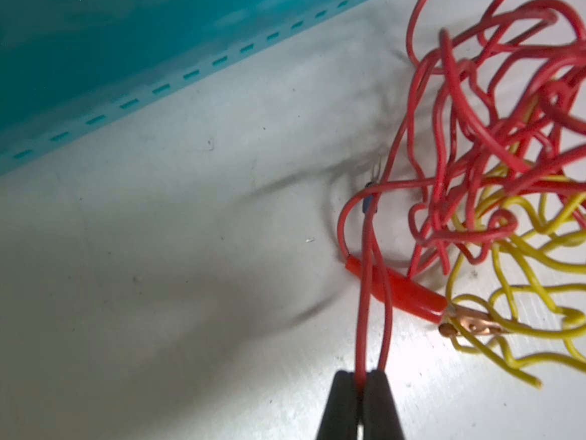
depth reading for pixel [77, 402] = 14 centimetres
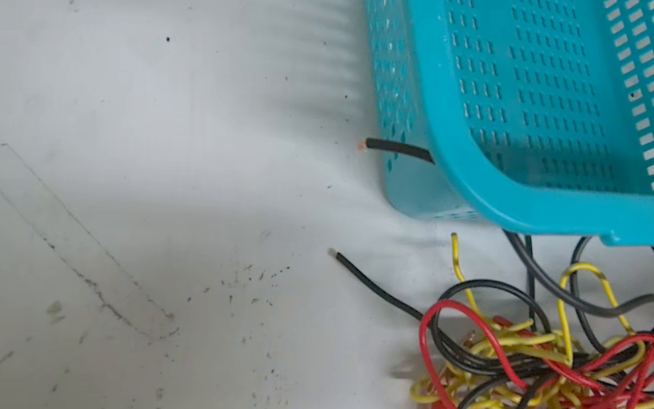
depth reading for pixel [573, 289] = 24 centimetres
